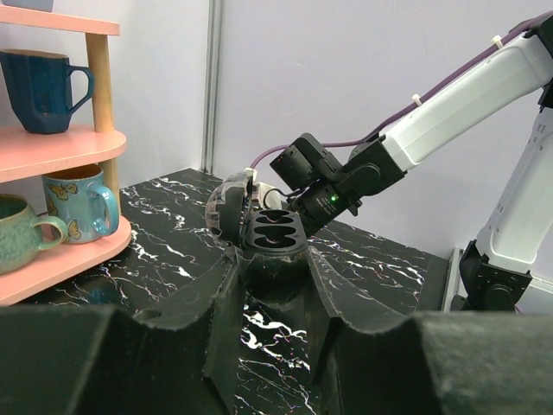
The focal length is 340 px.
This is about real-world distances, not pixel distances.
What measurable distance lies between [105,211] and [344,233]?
0.490 meters

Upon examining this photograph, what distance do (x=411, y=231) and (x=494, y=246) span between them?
0.398 m

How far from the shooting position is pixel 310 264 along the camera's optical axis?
118 mm

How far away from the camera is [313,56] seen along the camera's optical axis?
0.799 meters

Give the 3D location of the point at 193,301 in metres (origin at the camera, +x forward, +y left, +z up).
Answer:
(0.085, 0.021, -0.023)

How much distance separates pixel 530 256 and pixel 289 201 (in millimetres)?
317

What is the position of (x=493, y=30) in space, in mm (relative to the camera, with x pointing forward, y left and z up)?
(623, -404, 337)

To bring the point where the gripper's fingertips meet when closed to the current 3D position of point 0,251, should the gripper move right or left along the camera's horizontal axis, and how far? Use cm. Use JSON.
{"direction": "left", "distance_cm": 36.0}

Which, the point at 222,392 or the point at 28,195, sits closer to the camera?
the point at 222,392

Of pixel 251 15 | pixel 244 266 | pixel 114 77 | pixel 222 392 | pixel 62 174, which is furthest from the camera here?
pixel 251 15

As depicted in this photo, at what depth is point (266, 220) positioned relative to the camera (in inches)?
5.73

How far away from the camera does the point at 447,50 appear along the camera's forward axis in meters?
0.668

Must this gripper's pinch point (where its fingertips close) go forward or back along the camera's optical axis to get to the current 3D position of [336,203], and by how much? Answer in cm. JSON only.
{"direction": "forward", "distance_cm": 30.3}

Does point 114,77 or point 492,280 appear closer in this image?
point 492,280

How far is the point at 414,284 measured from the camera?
24.80 inches

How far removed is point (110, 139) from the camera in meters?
0.531

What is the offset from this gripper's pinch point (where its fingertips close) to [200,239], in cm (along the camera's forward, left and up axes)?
(51.7, 15.0, -3.7)

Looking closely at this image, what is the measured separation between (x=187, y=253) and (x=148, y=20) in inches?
20.65

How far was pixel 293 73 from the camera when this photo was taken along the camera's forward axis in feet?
2.745

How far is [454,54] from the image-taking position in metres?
0.664

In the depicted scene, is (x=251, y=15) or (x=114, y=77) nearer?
(x=114, y=77)

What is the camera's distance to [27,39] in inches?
21.96

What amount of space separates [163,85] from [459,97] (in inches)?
27.42

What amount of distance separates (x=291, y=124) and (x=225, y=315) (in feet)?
2.777

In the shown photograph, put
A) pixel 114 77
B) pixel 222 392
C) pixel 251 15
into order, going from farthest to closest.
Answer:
pixel 251 15 > pixel 114 77 > pixel 222 392

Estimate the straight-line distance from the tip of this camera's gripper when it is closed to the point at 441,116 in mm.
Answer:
316

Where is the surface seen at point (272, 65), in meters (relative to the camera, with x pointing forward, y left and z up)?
(0.856, 0.013, 0.371)
